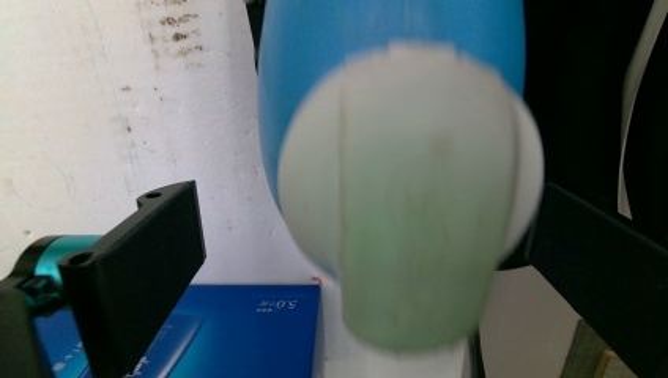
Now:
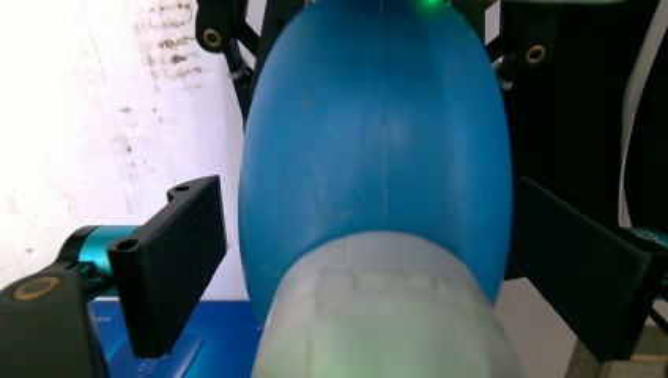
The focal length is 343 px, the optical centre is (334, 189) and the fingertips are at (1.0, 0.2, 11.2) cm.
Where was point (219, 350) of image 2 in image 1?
[218, 330]
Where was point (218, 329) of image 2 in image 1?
[217, 311]
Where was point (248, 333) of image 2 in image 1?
[248, 314]
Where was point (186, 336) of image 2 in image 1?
[185, 317]
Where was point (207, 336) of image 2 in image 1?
[206, 317]
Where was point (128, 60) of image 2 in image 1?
[129, 38]
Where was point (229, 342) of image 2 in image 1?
[228, 323]
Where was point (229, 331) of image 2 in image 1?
[228, 312]
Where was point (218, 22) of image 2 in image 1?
out of view
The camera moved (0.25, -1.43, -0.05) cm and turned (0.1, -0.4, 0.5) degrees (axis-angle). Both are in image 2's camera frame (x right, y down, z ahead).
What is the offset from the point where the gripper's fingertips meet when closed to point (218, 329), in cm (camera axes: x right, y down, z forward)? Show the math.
Match in image 1: (217, 311)
Lens distortion: small
Corrected for the turn = (217, 311) rotated by (-0.1, 0.4, -0.5) degrees = (221, 312)
Shift in y = 312 − 329 = -17 px
Pixels from centre = 312 − 189 = 123 px
Depth = (focal length × move down − pixels from centre × move ahead) / shift = (343 × (-1.43) − 123 × (-0.05)) / (-17) = (-490.49 − (-6.15)) / (-17) = -484.34 / (-17) = 28.5 cm
Right of the camera ≈ -9.7 cm
Down from the camera ≈ 11.8 cm
Offset = (right, down, depth) − fingertips = (-9.7, 11.8, 28.5) − (1.0, 0.2, 11.2) = (-10.7, 11.6, 17.3) cm
Between the fingers? no
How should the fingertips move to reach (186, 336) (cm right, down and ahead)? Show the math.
Match in image 1: (185, 317)
Lens distortion: small
Corrected for the turn = (185, 317) rotated by (-0.1, 0.4, -0.5) degrees = (189, 319)
Shift in y = 319 − 336 = -17 px
Pixels from centre = 319 − 189 = 130 px
Depth = (focal length × move down − pixels from centre × move ahead) / shift = (343 × (-1.43) − 130 × (-0.05)) / (-17) = (-490.49 − (-6.5)) / (-17) = -483.99 / (-17) = 28.5 cm
Right of the camera = (x − centre x) × depth / focal length = (186 − 334) × 28.5 / 343 = -12.3 cm
Down from the camera = (y − centre y) × depth / focal length = (336 − 189) × 28.5 / 343 = 12.2 cm
Offset = (right, down, depth) − fingertips = (-12.3, 12.2, 28.5) − (1.0, 0.2, 11.2) = (-13.3, 12.0, 17.3) cm
Between the fingers? no
